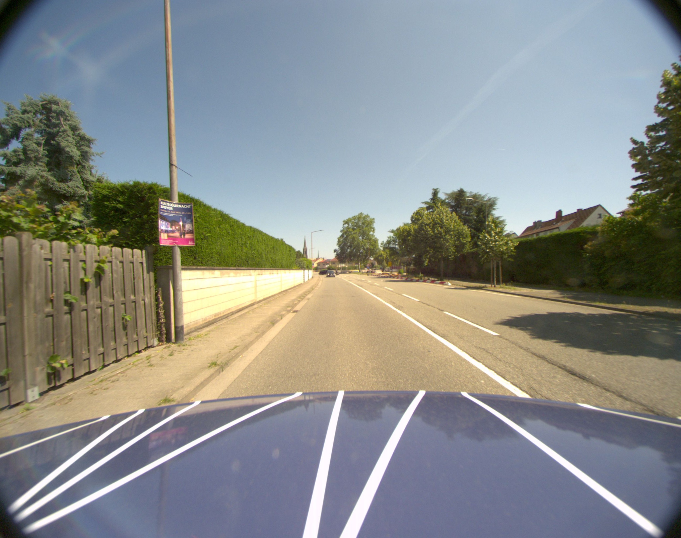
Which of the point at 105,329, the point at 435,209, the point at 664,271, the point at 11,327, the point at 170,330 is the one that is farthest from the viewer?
the point at 435,209

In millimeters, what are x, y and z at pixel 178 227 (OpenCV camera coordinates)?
(-3184, -851, 4662)

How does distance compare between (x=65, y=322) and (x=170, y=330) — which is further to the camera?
(x=170, y=330)

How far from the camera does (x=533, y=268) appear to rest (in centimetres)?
1795

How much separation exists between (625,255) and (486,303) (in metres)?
8.60

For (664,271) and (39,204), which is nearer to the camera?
(664,271)

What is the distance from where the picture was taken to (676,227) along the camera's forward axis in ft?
34.9

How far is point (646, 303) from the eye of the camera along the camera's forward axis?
793cm

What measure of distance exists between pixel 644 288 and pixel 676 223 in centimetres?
301

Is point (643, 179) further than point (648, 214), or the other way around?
point (648, 214)

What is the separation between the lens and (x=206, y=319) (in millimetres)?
6286

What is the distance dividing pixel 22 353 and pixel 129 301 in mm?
1531

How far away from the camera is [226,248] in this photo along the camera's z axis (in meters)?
9.22

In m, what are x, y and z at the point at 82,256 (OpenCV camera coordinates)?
(-3.94, -0.23, 3.64)

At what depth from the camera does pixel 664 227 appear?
1033 centimetres

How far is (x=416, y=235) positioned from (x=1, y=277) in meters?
29.5

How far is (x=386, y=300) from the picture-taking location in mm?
11053

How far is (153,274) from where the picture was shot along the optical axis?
4.68m

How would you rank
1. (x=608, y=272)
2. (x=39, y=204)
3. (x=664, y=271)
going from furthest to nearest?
1. (x=39, y=204)
2. (x=608, y=272)
3. (x=664, y=271)

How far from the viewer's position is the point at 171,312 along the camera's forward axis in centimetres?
459

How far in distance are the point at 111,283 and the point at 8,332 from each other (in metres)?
1.34

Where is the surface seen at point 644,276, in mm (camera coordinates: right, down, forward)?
(13742, 209, 10842)

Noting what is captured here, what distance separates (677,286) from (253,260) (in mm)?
18344
